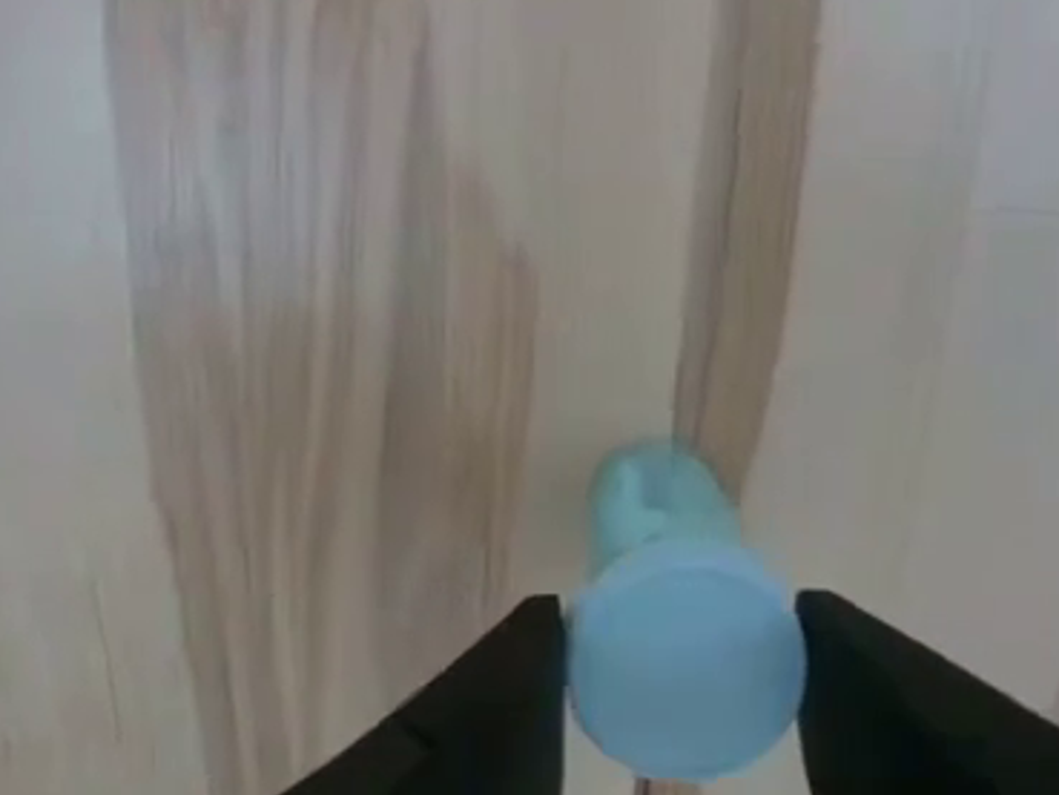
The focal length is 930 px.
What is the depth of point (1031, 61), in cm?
14.6
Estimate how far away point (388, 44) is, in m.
0.140
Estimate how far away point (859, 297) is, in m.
0.154
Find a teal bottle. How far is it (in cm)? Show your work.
Position in the image: (687, 641)
Endpoints: (573, 604), (796, 618)
Apparent size = √((796 - 573)² + (618 - 604)²) = 223 px
Actual size ≈ 2.4 cm
Distance from the camera = focal length · actual size / apparent size = 930 · 2.4 / 223 = 10.0 cm
